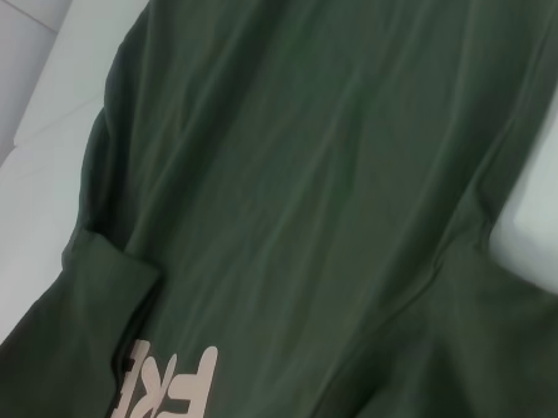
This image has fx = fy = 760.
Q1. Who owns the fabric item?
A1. Can't tell from the photo.

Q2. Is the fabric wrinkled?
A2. Yes, it has visible folds and creases.

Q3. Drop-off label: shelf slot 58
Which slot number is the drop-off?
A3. Slot 58

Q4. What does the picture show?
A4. A close view of wrinkled dark green fabric with pale lettering, lying on a white surface.

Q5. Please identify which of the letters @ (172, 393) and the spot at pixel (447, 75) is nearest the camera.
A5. The spot at pixel (447, 75) is the nearer one.

